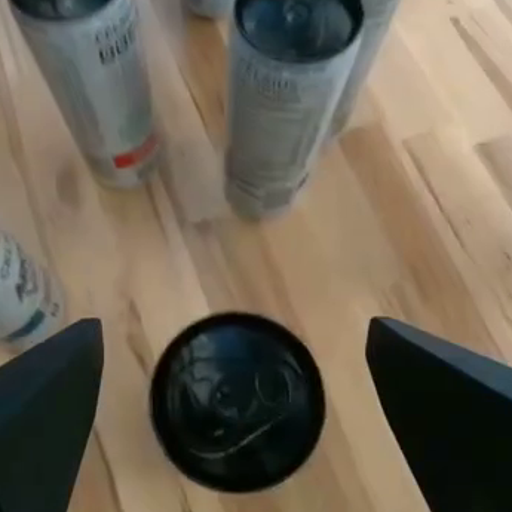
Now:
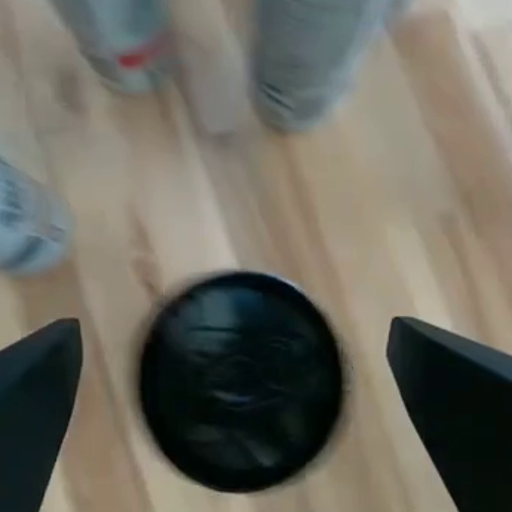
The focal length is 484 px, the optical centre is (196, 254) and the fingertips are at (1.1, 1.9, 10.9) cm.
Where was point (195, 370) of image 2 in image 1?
[198, 394]
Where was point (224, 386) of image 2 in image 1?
[224, 406]
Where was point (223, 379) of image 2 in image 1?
[222, 400]
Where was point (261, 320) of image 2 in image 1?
[253, 352]
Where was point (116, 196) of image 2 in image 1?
[108, 276]
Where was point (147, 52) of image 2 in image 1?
[138, 154]
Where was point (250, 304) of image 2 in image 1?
[243, 339]
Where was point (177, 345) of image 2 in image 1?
[183, 373]
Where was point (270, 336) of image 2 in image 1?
[261, 363]
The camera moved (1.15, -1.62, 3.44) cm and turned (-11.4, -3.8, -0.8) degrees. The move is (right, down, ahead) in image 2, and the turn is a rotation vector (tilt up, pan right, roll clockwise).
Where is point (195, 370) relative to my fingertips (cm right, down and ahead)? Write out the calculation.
Match in image 1: (198, 394)
Lens distortion: small
Corrected for the turn = (198, 394) rotated by (11.4, 3.8, 0.8) degrees = (228, 294)
Shift in y = 294 - 370 = -76 px
Pixels from centre = 294 - 254 = 40 px
Depth = (focal length × move down - pixels from centre × move ahead) / shift = (484 × (-1.62) - 40 × 3.44) / (-76) = (-784.08 - 137.6) / (-76) = -921.68 / (-76) = 12.1 cm
Right of the camera = (x - centre x) × depth / focal length = (195 - 196) × 12.1 / 484 = 0.0 cm
Down from the camera = (y - centre y) × depth / focal length = (370 - 254) × 12.1 / 484 = 2.9 cm
From the fingertips = (right, down, depth) - fingertips = (0.0, 2.9, 12.1) - (1.1, 1.9, 10.9) = (-1.1, 1.0, 1.2) cm
Is that point where the fingertips would close? maybe
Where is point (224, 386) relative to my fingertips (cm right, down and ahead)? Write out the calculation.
Match in image 1: (224, 406)
Lens distortion: small
Corrected for the turn = (224, 406) rotated by (11.4, 3.8, 0.8) degrees = (253, 306)
Shift in y = 306 - 386 = -80 px
Pixels from centre = 306 - 254 = 52 px
Depth = (focal length × move down - pixels from centre × move ahead) / shift = (484 × (-1.62) - 52 × 3.44) / (-80) = (-784.08 - 178.88) / (-80) = -962.96 / (-80) = 12.0 cm
Right of the camera = (x - centre x) × depth / focal length = (224 - 196) × 12.0 / 484 = 0.7 cm
Down from the camera = (y - centre y) × depth / focal length = (386 - 254) × 12.0 / 484 = 3.3 cm
From the fingertips = (right, down, depth) - fingertips = (0.7, 3.3, 12.0) - (1.1, 1.9, 10.9) = (-0.4, 1.4, 1.1) cm
Is that point where the fingertips would close? maybe
